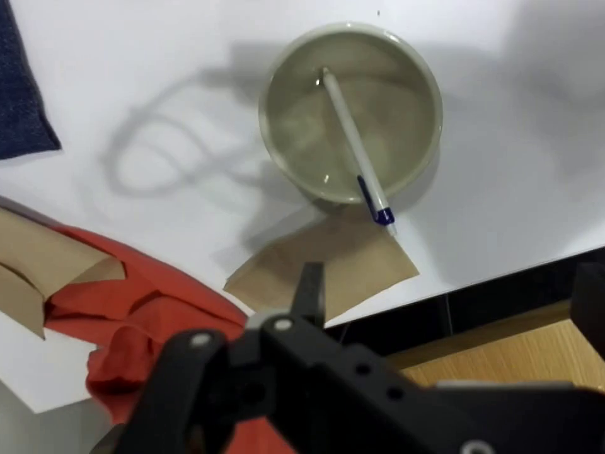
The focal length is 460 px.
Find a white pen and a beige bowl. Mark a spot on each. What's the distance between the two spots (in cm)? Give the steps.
White pen: pixel (374, 196), depth ≈ 34.6 cm
Beige bowl: pixel (388, 84), depth ≈ 37.0 cm
Difference across the image ≈ 9.2 cm
Depth difference = 37.0 − 34.6 = 2.4 cm
Straight-line distance = √(difference across the image² + depth difference²) = √(9.2² + 2.4²) = 9.5 cm
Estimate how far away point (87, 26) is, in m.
0.375
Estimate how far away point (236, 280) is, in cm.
48.6
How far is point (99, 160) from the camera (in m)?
0.429
